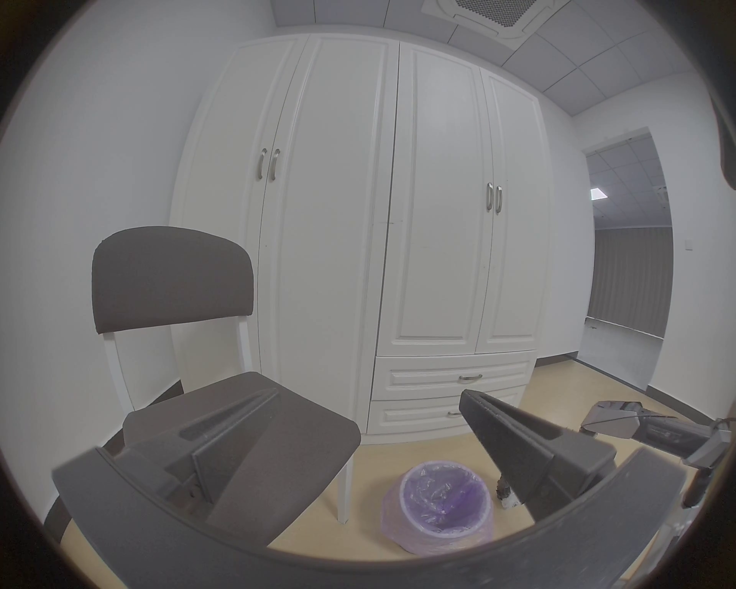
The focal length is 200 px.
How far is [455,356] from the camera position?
69.7cm

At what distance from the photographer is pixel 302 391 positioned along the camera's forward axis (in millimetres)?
660

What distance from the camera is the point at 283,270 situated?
59.1 cm

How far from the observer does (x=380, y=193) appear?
586mm

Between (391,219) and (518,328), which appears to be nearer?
(391,219)

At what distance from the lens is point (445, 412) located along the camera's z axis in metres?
0.741

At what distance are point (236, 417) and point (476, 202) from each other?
0.810 meters

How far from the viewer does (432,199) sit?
60.5 centimetres

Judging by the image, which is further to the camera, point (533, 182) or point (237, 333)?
point (533, 182)

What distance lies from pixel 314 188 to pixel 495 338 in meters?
0.868

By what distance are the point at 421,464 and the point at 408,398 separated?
28.8 centimetres

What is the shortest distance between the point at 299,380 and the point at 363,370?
23.1 centimetres

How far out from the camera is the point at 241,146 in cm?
50.6

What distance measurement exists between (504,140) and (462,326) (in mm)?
798

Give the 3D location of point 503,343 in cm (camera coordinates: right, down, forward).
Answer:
(57.3, 20.1, 72.1)

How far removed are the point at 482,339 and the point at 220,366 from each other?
3.278 ft

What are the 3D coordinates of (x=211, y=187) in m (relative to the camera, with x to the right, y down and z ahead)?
(-0.530, -0.367, 0.517)

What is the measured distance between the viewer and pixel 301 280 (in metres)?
0.602

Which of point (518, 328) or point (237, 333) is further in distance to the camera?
point (518, 328)

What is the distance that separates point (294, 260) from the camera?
590 mm

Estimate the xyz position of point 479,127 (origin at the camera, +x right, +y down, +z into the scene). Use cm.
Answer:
(44.6, -66.6, 57.4)
